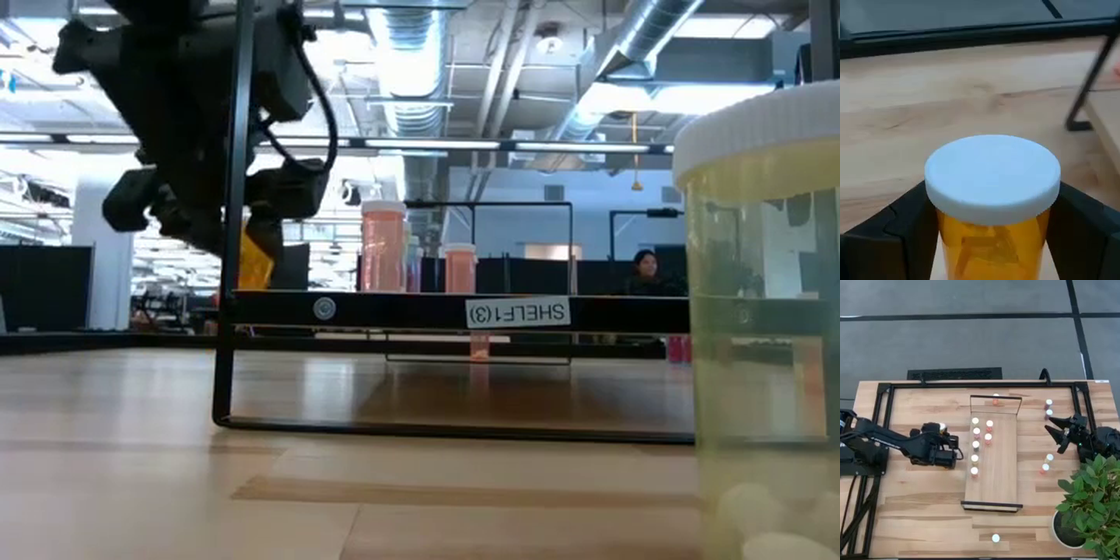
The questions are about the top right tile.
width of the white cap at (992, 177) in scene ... 4.3 cm
